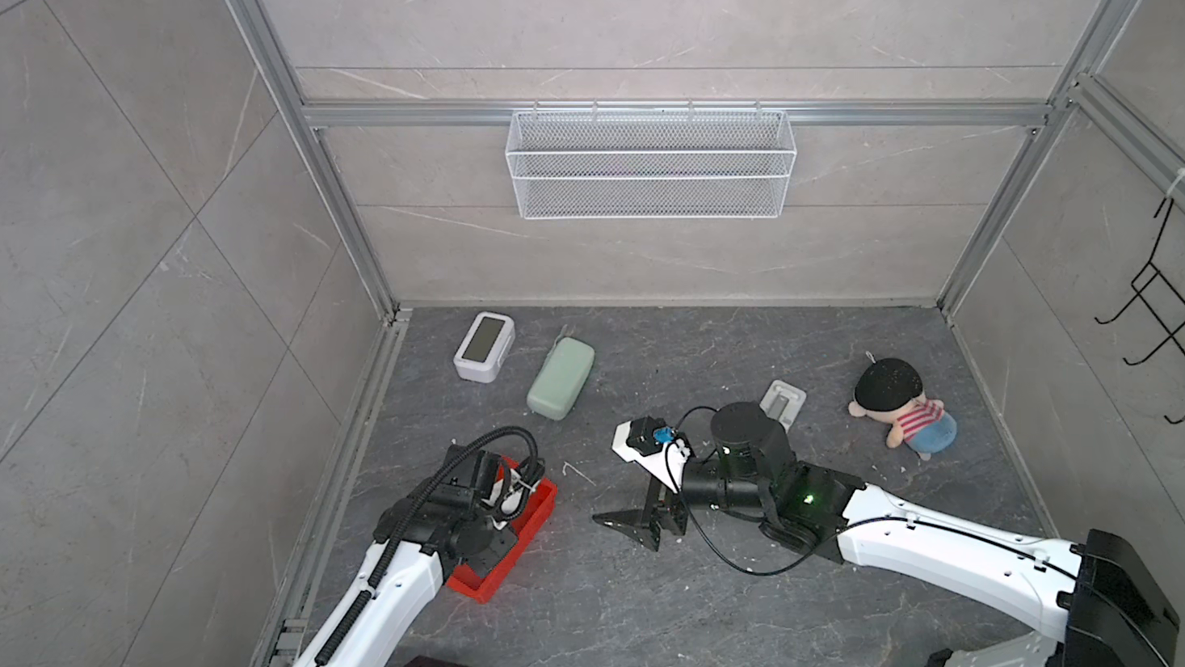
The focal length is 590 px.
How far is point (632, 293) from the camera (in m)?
1.254
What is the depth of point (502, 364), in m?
1.121
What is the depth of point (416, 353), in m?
1.158
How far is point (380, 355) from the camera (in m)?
1.209
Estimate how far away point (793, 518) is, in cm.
57.3
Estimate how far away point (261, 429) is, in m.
0.866
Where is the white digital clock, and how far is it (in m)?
(488, 341), 1.116 m
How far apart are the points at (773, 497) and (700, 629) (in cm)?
35.2
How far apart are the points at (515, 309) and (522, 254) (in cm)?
11.5
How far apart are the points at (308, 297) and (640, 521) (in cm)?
73.1
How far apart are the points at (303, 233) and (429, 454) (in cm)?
42.4
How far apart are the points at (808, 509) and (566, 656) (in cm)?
44.4
